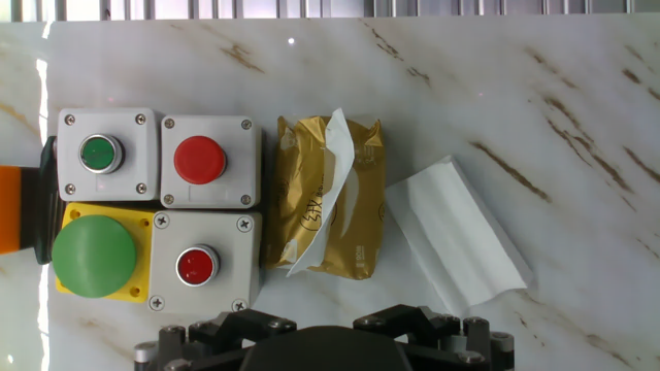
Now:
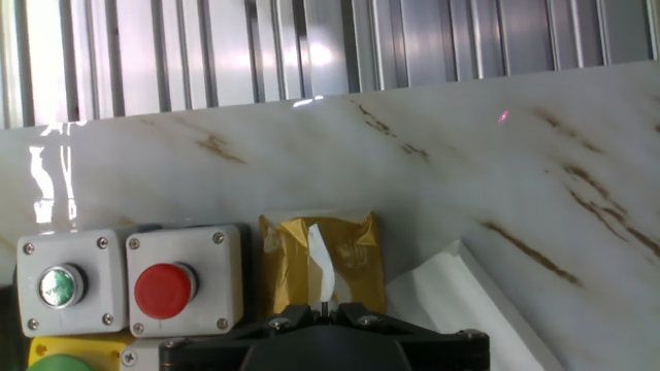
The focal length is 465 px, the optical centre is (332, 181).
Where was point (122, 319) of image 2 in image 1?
[154, 190]
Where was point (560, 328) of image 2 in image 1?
[529, 236]
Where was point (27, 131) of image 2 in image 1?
[59, 25]
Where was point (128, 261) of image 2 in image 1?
[162, 138]
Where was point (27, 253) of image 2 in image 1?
[68, 123]
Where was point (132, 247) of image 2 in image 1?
[167, 126]
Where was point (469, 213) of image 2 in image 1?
[461, 133]
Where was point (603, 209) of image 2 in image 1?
[574, 137]
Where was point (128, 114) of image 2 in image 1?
[158, 18]
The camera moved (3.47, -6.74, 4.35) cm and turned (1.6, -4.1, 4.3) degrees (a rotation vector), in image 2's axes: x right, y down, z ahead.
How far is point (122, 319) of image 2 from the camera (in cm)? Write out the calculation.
Match in image 1: (154, 190)
Lens distortion: small
With the camera's turn undone = (154, 190) rotated by (-1.6, 4.1, -4.3) degrees = (193, 214)
Parallax in y = 214 - 319 = -105 px
Pixels from centre = 214 - 181 = 33 px
Depth = (focal length × move down - pixels from centre × move ahead) / parallax = (465 × (-6.74) - 33 × 4.35) / (-105) = (-3134.1 - 143.55) / (-105) = -3277.65 / (-105) = 31.2 cm
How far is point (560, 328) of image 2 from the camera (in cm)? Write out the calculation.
Match in image 1: (529, 236)
Lens distortion: small
With the camera's turn undone = (529, 236) rotated by (-1.6, 4.1, -4.3) degrees = (575, 235)
Parallax in y = 235 - 328 = -93 px
Pixels from centre = 235 - 181 = 54 px
Depth = (focal length × move down - pixels from centre × move ahead) / parallax = (465 × (-6.74) - 54 × 4.35) / (-93) = (-3134.1 - 234.9) / (-93) = -3369 / (-93) = 36.2 cm
